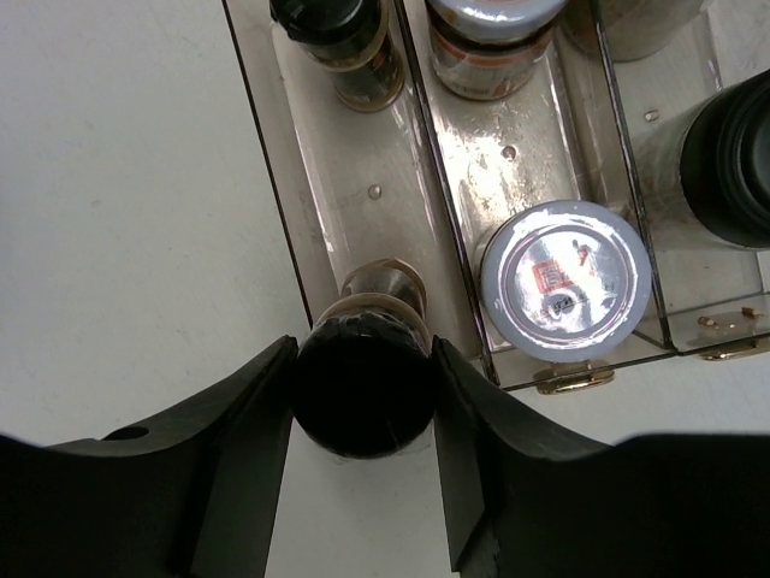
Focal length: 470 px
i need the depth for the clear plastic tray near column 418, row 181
10.8 inches
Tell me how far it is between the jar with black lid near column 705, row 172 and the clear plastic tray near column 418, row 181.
5.8 inches
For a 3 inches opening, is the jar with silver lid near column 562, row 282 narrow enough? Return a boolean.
true
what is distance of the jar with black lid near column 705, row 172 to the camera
6.4 inches
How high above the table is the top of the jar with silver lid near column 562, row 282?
3.9 inches
